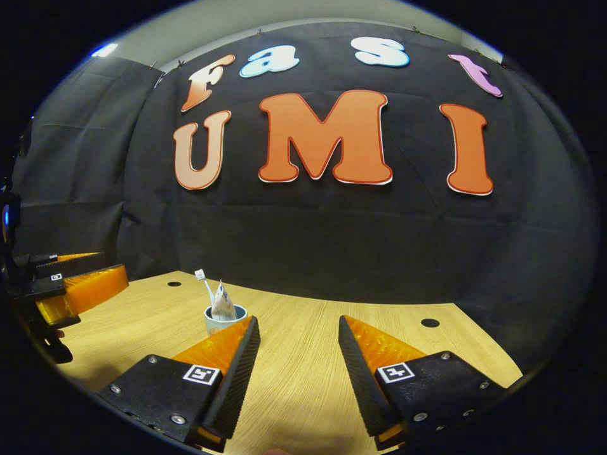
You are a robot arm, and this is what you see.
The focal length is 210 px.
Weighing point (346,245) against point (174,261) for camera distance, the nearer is point (346,245).
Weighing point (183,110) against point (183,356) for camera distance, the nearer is point (183,356).
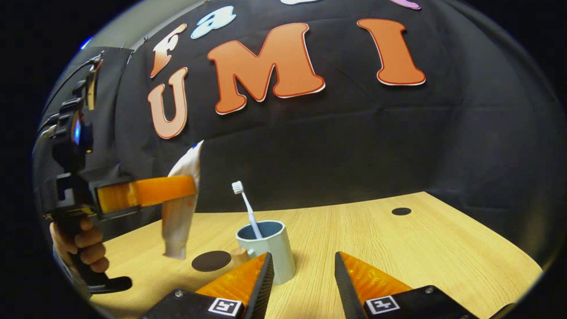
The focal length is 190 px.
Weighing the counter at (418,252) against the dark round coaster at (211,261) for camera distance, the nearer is the counter.
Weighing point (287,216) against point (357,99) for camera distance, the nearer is point (357,99).
